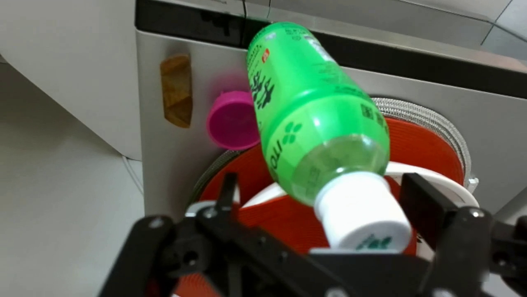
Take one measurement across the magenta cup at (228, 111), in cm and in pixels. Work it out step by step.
Real size ≈ 5.9 cm
Edges: (225, 91), (236, 150)
Size in pixels = √((236 − 225)² + (150 − 91)²) = 60 px
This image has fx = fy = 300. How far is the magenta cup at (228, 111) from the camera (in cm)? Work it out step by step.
Depth = focal length × real size ÷ size in pixels = 300 × 5.9 ÷ 60 = 29.5 cm
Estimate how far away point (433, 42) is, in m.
0.32
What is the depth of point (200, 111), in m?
0.30
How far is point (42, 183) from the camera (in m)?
0.63
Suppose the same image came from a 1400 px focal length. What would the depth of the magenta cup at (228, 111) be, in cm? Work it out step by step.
Depth = focal length × real size ÷ size in pixels = 1400 × 5.9 ÷ 60 = 137.7 cm
